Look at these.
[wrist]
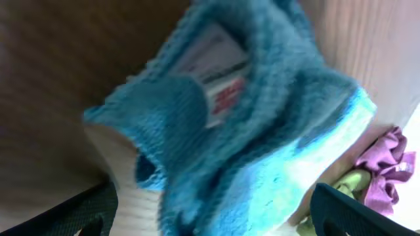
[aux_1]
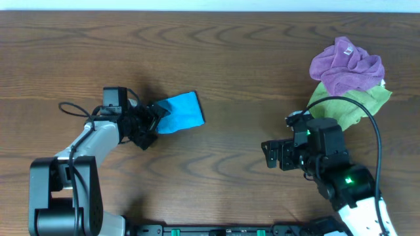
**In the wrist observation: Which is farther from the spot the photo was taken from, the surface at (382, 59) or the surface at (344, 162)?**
the surface at (344, 162)

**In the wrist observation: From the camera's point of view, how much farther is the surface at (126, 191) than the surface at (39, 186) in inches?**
about 1.1 inches

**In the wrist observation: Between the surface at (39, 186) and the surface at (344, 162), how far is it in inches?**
about 18.9 inches

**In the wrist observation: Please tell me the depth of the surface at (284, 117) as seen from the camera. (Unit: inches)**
about 2.7 inches

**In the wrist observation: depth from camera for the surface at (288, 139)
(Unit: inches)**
about 2.7 inches

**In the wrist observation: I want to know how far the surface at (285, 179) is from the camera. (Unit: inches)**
about 4.8 inches

